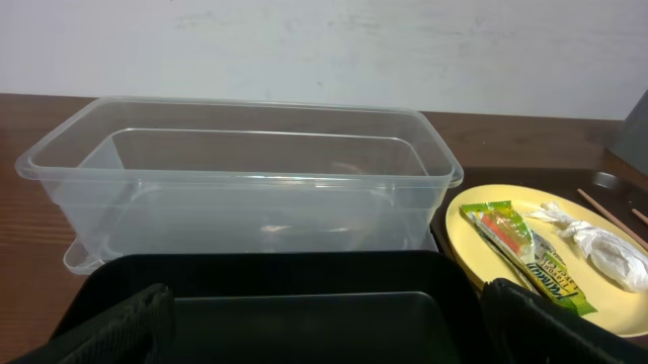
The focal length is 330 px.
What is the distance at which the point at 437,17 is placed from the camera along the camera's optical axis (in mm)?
518

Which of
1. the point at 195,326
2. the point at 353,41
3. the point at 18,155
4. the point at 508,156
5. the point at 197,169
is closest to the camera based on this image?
the point at 195,326

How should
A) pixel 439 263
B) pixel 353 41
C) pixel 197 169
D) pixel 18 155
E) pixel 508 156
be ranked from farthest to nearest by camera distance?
pixel 353 41, pixel 508 156, pixel 18 155, pixel 197 169, pixel 439 263

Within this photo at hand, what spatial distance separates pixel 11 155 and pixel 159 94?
226 millimetres

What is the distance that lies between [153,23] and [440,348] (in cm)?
57.2

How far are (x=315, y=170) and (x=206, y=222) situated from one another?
0.483 ft

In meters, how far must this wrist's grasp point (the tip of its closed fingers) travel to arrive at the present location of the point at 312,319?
0.167

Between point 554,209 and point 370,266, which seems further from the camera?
point 554,209

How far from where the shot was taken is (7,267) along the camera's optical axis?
267 millimetres

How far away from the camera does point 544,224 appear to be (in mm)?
352

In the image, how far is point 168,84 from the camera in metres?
0.557

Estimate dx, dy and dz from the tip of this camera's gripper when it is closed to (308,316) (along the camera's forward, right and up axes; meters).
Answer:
(0.152, -0.013, -0.068)

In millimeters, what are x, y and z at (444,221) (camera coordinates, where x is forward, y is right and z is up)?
(342, 123, -41)

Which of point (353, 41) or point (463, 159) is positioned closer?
point (463, 159)

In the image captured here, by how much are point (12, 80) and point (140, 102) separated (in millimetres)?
422

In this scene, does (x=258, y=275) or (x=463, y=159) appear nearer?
(x=258, y=275)

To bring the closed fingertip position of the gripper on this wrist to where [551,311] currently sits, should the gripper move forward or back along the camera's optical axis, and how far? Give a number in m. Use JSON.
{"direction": "back", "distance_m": 0.024}

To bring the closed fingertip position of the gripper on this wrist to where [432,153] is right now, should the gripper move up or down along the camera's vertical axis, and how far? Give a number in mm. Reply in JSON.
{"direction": "up", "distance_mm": 59}

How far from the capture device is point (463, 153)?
19.08 inches

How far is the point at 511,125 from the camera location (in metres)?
0.583

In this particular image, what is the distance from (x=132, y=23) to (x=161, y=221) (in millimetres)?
412

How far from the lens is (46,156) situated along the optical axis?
0.232 meters

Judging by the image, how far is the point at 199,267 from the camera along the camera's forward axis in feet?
0.795

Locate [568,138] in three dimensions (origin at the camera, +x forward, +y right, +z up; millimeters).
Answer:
(559, 415, 76)

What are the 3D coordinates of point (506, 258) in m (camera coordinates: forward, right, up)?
(0.304, 0.168, -0.071)

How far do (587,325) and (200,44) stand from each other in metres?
0.581

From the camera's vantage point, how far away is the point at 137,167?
1.133ft
